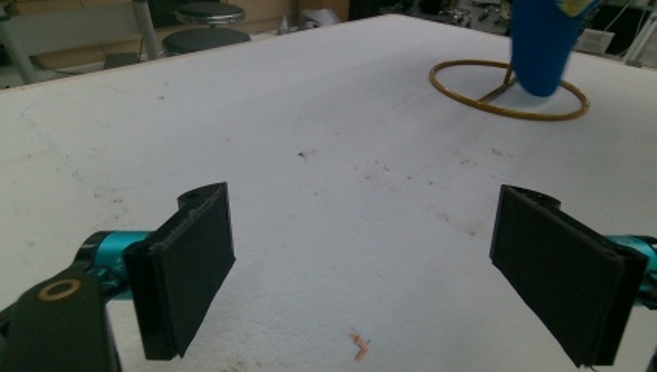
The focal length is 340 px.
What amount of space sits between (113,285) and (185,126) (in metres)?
0.212

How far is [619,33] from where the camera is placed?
2.313m

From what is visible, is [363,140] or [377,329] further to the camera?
[363,140]

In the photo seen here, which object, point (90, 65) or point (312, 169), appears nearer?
point (312, 169)

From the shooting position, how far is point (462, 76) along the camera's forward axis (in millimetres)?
387

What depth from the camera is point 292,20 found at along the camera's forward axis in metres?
2.739

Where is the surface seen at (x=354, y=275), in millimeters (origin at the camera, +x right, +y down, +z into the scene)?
(12, 42, 158)

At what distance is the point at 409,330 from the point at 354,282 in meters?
0.031

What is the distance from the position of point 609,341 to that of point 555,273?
1.5 centimetres

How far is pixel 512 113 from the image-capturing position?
0.302 m

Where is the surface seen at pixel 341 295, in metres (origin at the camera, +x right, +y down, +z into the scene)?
(0.006, 0.048, 0.149)

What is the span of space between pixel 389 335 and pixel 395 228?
2.43 inches

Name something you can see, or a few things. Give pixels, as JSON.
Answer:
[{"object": "stand ring", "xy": [509, 89]}]

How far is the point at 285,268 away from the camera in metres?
0.159

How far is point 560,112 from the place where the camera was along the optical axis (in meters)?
0.319

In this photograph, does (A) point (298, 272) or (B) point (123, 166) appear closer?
(A) point (298, 272)

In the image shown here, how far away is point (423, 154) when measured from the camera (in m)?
0.245

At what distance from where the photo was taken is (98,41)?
1.588 meters
